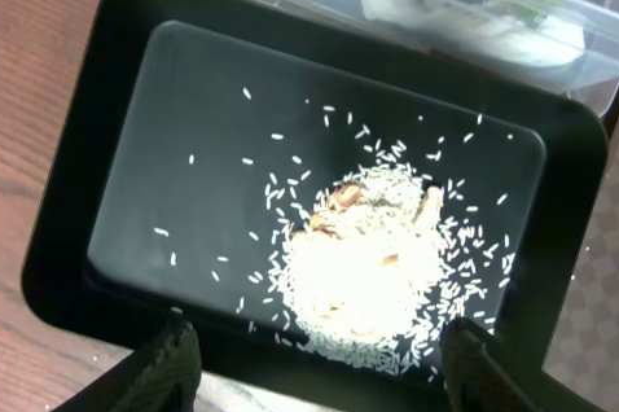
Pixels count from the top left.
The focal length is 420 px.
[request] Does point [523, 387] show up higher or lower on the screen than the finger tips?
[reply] lower
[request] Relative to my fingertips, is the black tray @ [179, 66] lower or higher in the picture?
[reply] higher
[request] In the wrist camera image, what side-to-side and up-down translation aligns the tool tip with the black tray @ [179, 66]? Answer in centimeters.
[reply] 8.0cm left / 3.0cm up
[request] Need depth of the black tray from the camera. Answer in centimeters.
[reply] 24.7cm
